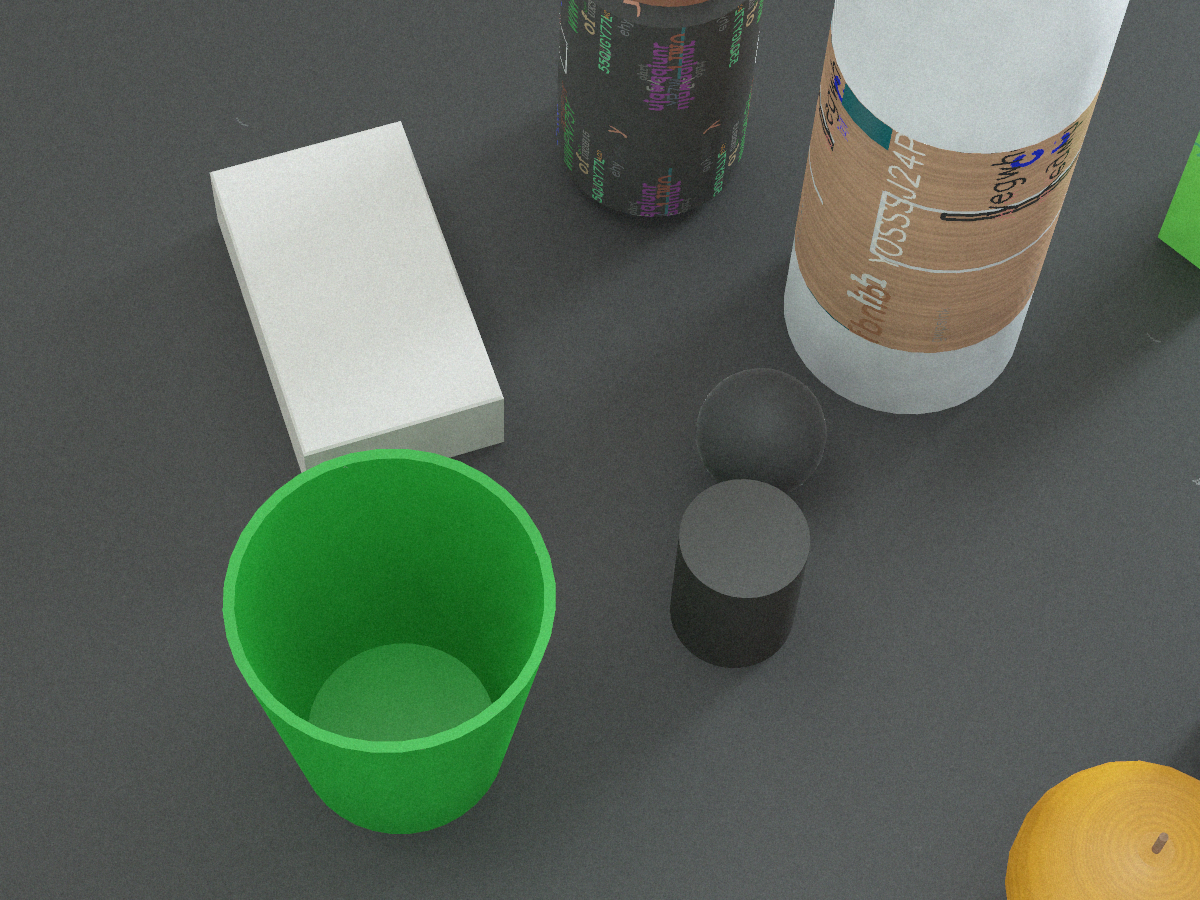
Query: How long would a straight line from the cup at pixel 392,630 to the cylinder at pixel 738,572 be? Reply in plain English.
Result: About 10.7 cm.
Query: Compute the depth of the spot at 41,130 in camera coordinates. Reply in plain English.
Result: It's 92.8 cm away.
Query: Q: distance between the ball at pixel 761,429 and the box at pixel 357,300? Reply in plain English.
Result: Around 13.1 cm.
Query: Would you say the cup at pixel 392,630 lies more than 150 cm from where the camera is? Answer yes or no.
Result: no
Query: From the viewpoint of this shot, is the ball at pixel 761,429 under 40 cm away? Answer yes or no.
Result: no
